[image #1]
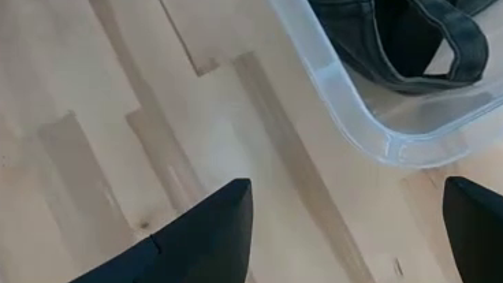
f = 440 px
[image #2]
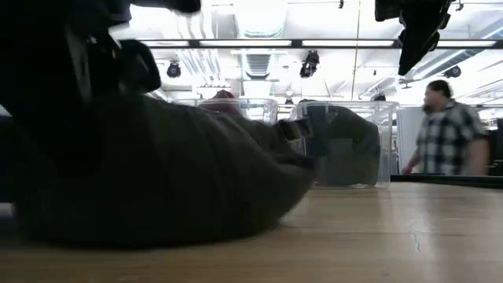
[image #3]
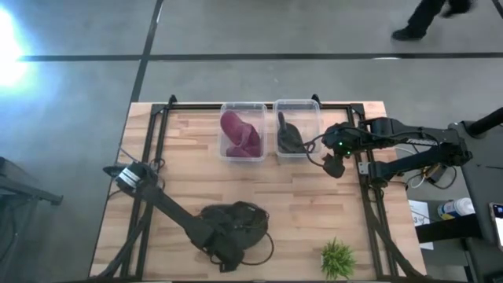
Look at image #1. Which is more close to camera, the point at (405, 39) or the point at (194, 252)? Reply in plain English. Of the point at (405, 39) and the point at (194, 252), the one in front from the camera's view is the point at (194, 252).
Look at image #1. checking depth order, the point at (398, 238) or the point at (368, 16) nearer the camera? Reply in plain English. Between the point at (398, 238) and the point at (368, 16), the one that comes first in depth is the point at (368, 16).
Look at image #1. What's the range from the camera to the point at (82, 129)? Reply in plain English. Along the camera's viewing axis, the point at (82, 129) is 0.329 meters out.
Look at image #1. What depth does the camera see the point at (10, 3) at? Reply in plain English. The z-distance from the camera to the point at (10, 3) is 0.338 meters.
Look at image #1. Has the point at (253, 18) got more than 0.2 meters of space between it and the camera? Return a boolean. True
